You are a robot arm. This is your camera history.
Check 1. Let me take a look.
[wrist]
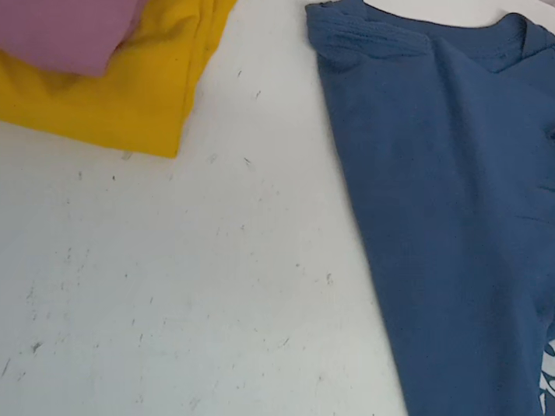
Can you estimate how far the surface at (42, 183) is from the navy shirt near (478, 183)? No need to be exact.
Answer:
24 cm
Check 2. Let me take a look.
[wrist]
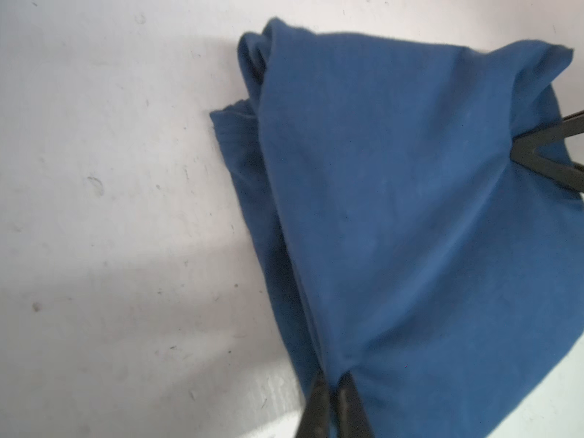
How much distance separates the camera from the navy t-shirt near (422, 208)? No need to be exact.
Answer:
11 cm
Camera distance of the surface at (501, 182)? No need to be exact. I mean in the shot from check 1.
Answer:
34 cm
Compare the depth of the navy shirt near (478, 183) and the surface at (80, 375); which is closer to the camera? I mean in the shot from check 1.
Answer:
The surface at (80, 375)
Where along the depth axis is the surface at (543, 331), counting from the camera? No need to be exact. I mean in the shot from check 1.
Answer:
31 cm
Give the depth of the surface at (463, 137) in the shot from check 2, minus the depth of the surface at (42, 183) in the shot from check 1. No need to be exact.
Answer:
-17 cm
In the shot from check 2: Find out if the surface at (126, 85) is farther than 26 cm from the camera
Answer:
No
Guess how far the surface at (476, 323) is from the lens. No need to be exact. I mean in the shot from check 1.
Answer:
30 cm
